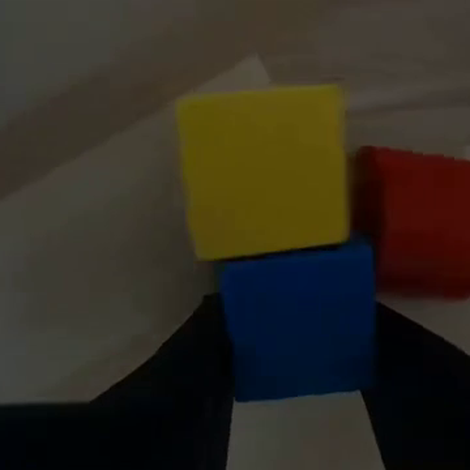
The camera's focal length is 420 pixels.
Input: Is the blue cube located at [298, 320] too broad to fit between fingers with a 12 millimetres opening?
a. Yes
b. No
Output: a
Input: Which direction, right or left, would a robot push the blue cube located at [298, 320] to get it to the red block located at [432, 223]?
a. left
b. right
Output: b
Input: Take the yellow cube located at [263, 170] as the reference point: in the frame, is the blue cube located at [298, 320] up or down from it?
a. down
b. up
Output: a
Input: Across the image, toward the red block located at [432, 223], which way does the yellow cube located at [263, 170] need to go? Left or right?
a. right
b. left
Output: a
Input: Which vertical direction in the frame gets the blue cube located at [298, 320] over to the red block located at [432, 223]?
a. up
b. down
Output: a
